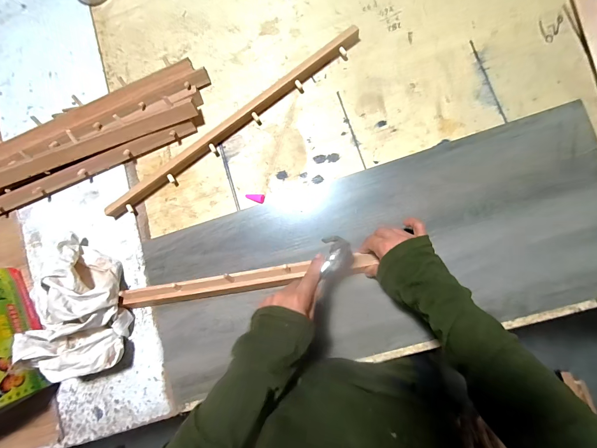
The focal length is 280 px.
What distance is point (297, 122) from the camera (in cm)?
50.1

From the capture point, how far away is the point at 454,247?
429 millimetres

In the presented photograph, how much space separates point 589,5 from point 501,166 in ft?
0.947

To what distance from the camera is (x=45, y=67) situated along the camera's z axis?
579 millimetres

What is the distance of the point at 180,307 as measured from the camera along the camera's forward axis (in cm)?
49.7

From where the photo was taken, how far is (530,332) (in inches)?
45.79

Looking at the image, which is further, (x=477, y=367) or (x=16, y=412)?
(x=16, y=412)

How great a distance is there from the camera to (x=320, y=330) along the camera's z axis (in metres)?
0.444

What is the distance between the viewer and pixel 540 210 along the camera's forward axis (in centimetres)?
42.6

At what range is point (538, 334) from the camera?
1155 millimetres

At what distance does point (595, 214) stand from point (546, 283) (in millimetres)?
126

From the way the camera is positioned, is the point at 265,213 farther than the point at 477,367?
Yes

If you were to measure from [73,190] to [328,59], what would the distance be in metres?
0.551

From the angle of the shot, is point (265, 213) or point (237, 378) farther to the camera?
point (265, 213)

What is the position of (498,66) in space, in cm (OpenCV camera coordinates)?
(33.2, -26.0, 45.8)

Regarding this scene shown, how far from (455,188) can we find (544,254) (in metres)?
0.164

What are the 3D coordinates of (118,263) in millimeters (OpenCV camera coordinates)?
(-332, 72, 509)

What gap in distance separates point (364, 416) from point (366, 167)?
1.167 feet

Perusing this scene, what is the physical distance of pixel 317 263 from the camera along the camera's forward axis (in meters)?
0.381

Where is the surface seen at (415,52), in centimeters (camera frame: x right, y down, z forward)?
(20.3, -29.8, 48.0)

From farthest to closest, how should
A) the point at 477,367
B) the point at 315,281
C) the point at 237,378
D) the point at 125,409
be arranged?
the point at 125,409 > the point at 315,281 > the point at 237,378 > the point at 477,367

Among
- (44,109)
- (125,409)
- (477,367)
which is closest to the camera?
(477,367)

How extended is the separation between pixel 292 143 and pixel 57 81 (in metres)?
0.523
